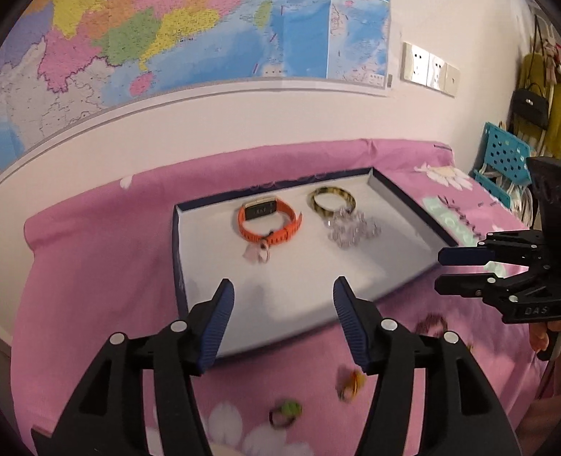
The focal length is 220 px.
Which is closest to the camera between the orange watch at (268, 224) and the white tray at (317, 282)?
That would be the white tray.

Identify whichever of pixel (144, 305) and pixel (330, 39) lies farther from the camera.
pixel (330, 39)

the camera and pixel (319, 165) less than 28 centimeters apart?
No.

What's the distance from my viewpoint to pixel (230, 391)?
About 13.2 centimeters from the camera.

